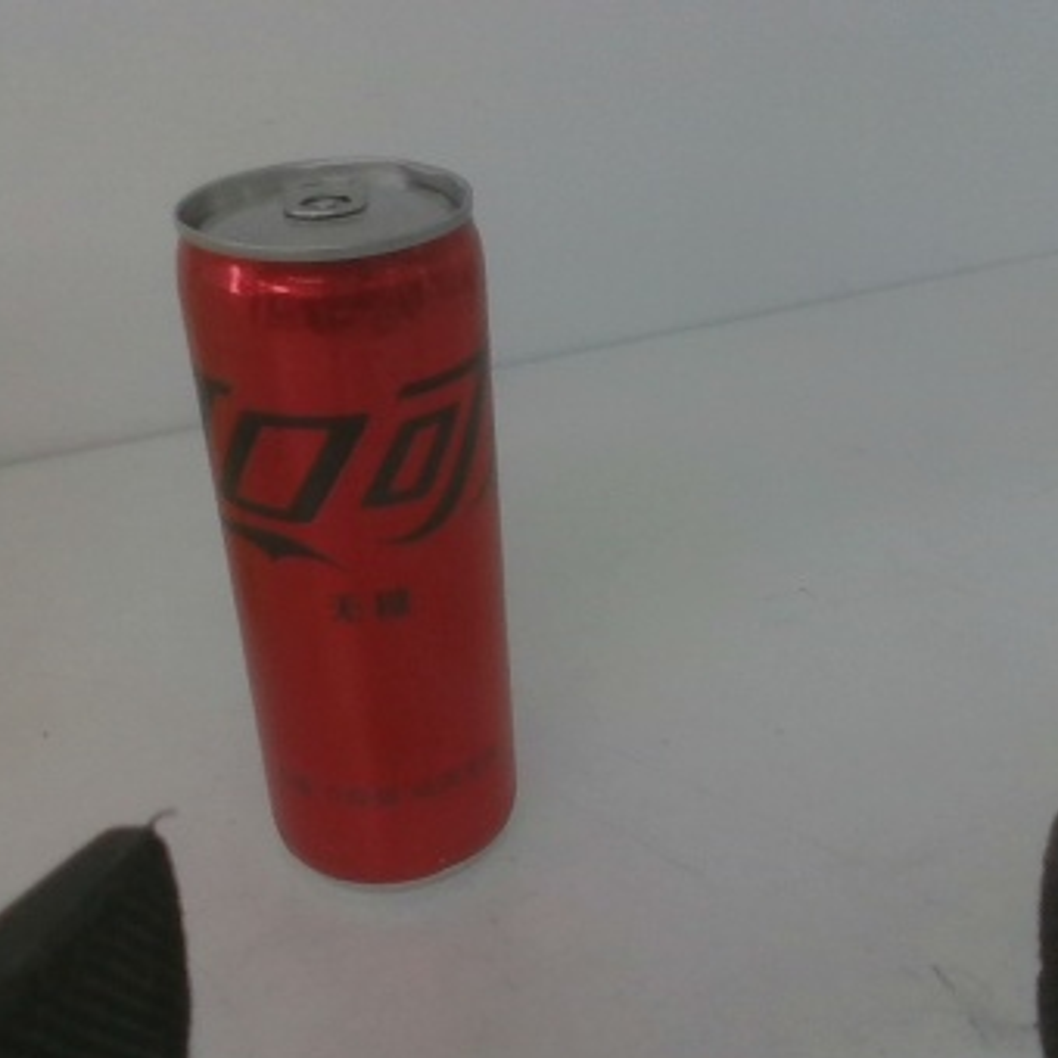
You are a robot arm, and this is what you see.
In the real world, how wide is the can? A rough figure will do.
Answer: About 5 cm, judging by the image.
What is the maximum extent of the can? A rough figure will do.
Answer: It's 15 cm long.
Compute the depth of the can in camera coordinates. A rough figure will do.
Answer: The camera is 26 cm from the can.
